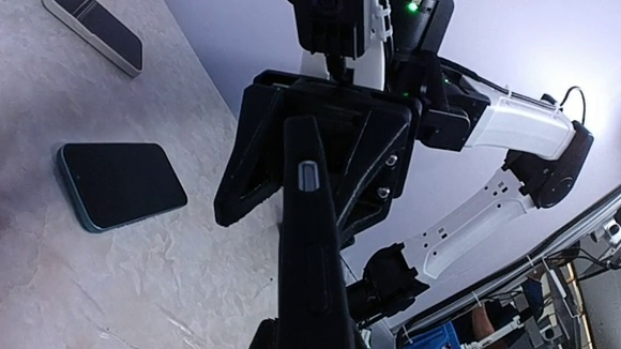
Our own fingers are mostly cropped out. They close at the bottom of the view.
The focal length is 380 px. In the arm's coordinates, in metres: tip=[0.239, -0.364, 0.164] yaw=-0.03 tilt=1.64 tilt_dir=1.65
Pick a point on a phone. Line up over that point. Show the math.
Phone: at (120, 183)
Spot straight below the gripper: below the picture
Error right in the picture: about -0.052 m
Error up in the picture: about 0.187 m
Picture right, in the arm's axes = (cos(yaw), sin(yaw)) = (cos(-0.03), sin(-0.03)) = (1.000, -0.030)
Picture up, in the arm's axes = (-sin(yaw), cos(yaw)) = (0.030, 1.000)
Move = error right * picture right + error up * picture up = -0.052 * (1.000, -0.030) + 0.187 * (0.030, 1.000) = (-0.046, 0.189) m
Goal = tip + move = (0.239, -0.364) + (-0.046, 0.189) = (0.193, -0.175) m
Distance to move = sqrt((-0.046)^2 + 0.189^2) = 0.195 m
Already lined up (within 0.02 m)? 0.195 >= 0.02, so no
